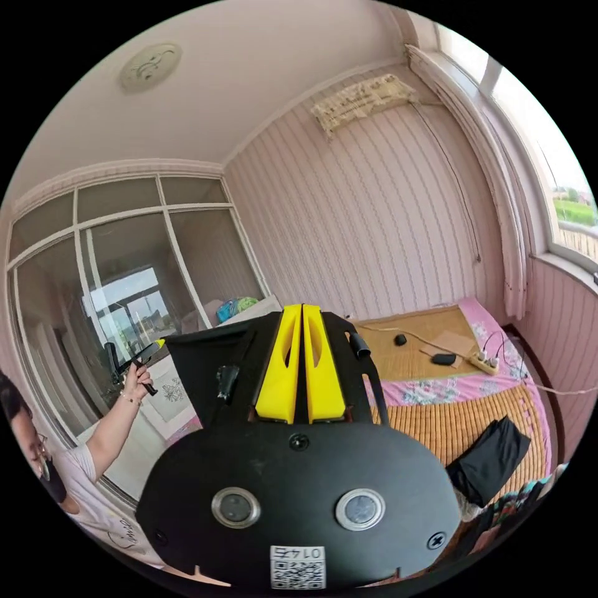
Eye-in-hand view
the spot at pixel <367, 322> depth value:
59.8 inches
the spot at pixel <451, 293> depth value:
44.9 inches
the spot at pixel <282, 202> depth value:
62.6 inches
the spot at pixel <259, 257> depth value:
77.9 inches
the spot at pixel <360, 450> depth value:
1.6 inches
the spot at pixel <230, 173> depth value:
68.0 inches
